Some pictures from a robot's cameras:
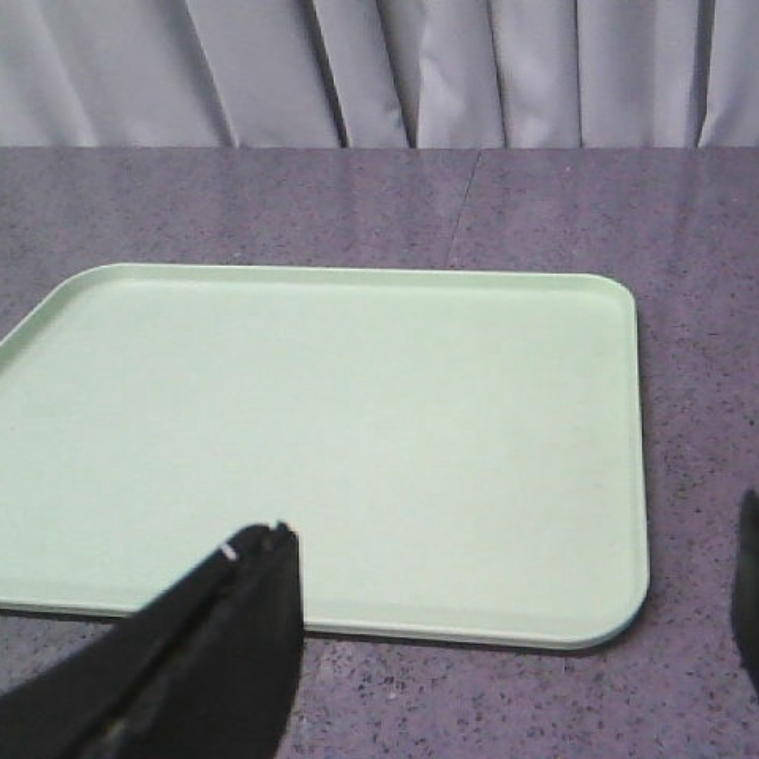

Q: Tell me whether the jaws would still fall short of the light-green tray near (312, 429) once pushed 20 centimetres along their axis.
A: Yep.
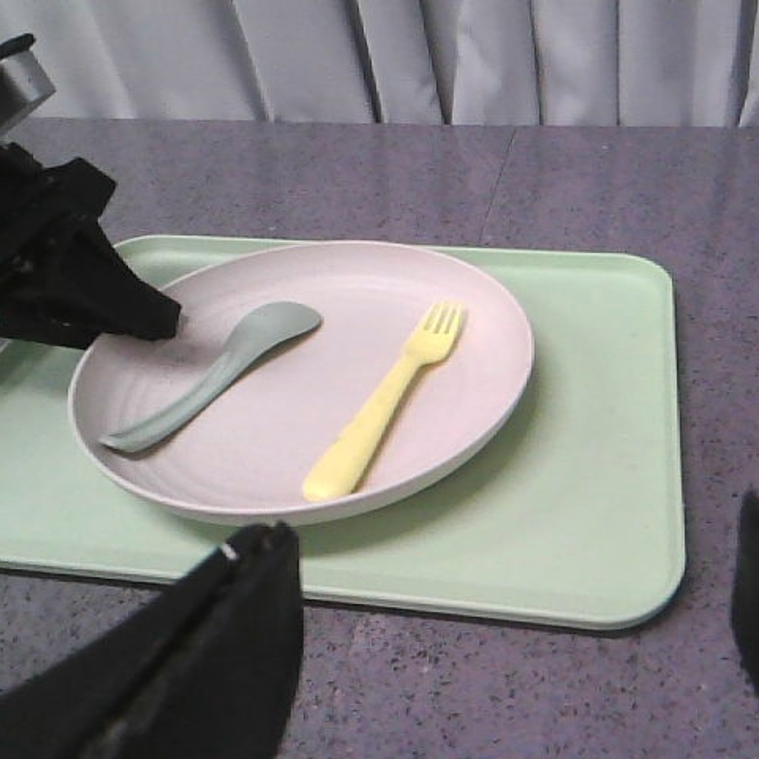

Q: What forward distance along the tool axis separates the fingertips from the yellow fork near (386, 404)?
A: 26.3 centimetres.
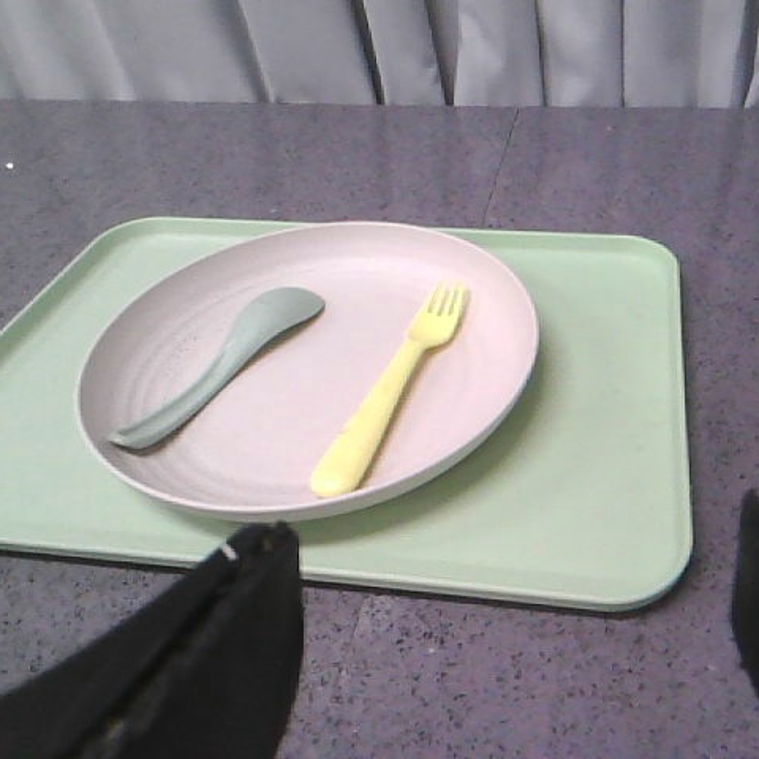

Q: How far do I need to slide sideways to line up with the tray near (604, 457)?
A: 4.5 centimetres to the right.
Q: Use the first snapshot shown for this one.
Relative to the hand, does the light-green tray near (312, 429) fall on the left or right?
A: Left.
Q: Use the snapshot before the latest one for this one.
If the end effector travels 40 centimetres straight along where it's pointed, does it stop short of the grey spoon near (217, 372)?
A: Nope.
